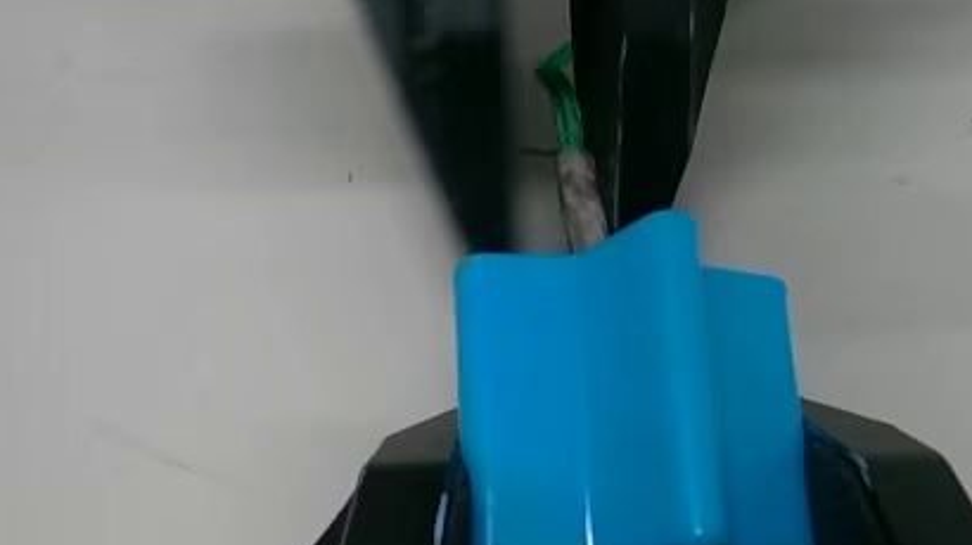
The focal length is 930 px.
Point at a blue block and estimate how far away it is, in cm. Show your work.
Pixel: (629, 425)
Endpoints: (460, 414), (796, 385)
Size in the image = √((796 − 460)² + (414 − 385)²) = 337 px
Physical size ≈ 2.9 cm
Depth = focal length × physical size / size in the image = 930 × 2.9 / 337 = 8.0 cm
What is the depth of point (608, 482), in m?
0.076
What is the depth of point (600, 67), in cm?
10.2
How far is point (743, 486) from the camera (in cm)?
7.5
